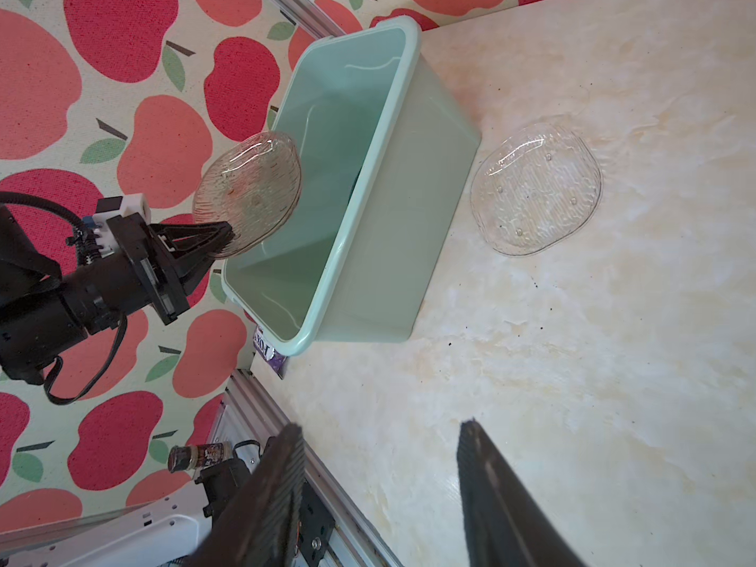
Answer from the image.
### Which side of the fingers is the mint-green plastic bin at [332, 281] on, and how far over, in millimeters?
42 mm left.

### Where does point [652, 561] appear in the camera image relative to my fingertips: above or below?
Below.

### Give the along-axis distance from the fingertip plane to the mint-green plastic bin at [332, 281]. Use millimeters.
Approx. 234 mm.

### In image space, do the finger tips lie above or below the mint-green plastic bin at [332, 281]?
Below.

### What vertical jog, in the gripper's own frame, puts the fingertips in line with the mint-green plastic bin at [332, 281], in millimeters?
105 mm down.

